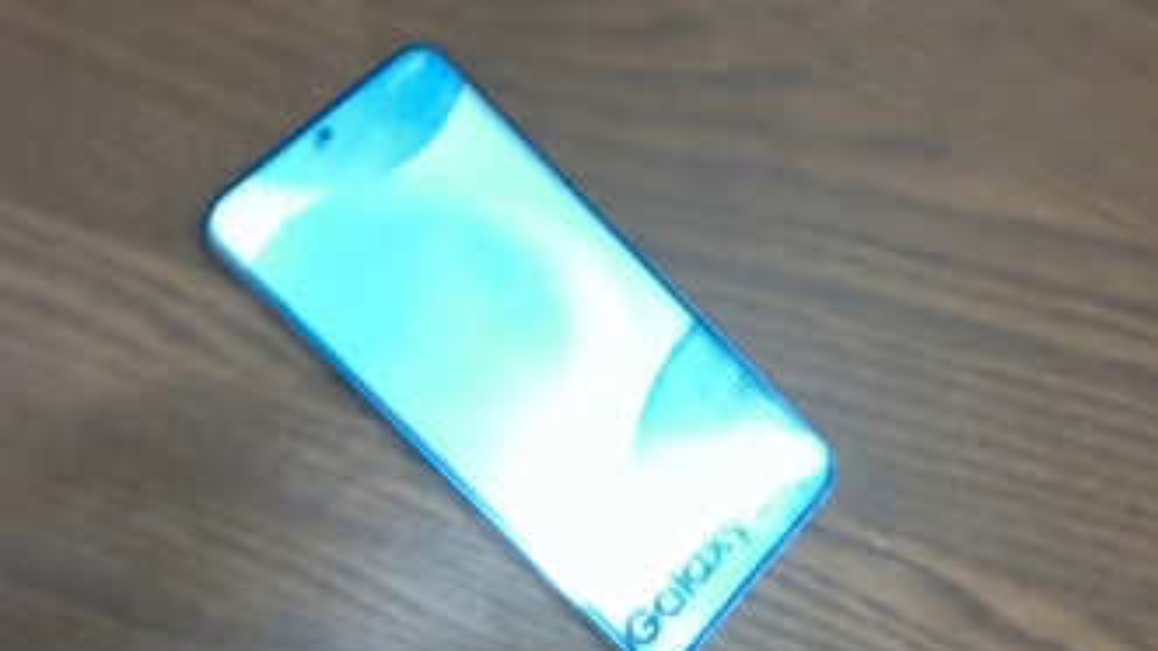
object width the phone ... 0.07 meters.
depth to the phone ... 0.28 meters.
the phone long side ... 0.16 meters.
